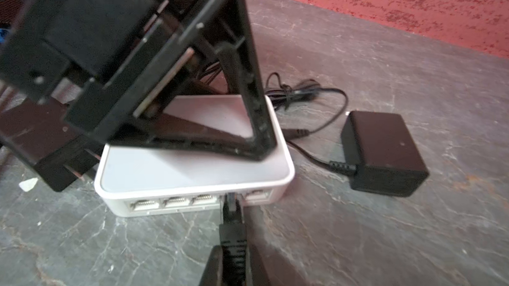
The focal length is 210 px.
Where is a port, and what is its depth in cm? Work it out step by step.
Position in the image: (145, 205)
Opposite edges: (130, 206), (159, 204)
Span in pixels = √((159 - 130)² + (206 - 204)²) = 29 px
Real span ≈ 1.5 cm
Depth = focal length · real span / span in pixels = 210 · 1.5 / 29 = 10.9 cm
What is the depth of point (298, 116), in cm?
18.4
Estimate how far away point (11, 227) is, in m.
0.11
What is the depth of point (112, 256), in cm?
10.3
